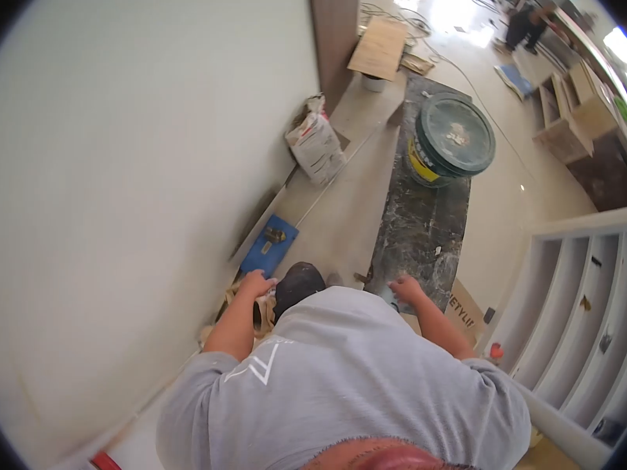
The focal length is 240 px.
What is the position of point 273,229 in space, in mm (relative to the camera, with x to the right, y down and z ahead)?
(-224, -28, 1325)

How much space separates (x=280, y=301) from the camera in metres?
0.686

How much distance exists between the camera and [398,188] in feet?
3.123

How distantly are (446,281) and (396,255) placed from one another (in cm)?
25.9

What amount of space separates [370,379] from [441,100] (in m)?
0.838

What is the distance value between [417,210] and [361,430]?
36.90 inches

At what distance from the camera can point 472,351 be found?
1.210 metres

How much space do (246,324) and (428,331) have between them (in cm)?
45.1

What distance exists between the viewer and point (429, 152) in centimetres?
67.0

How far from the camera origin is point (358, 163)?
1417 mm

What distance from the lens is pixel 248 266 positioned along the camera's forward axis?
1336mm

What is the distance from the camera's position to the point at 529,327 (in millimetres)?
1057

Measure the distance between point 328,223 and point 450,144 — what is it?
92.1 cm

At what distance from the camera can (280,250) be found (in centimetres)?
131.3

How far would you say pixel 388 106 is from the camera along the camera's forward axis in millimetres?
1342

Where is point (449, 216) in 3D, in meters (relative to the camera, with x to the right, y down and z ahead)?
(0.596, -0.081, 0.930)

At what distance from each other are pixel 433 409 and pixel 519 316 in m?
1.679

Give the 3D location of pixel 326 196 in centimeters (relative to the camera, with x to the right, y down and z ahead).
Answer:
(7.8, -23.5, 144.8)
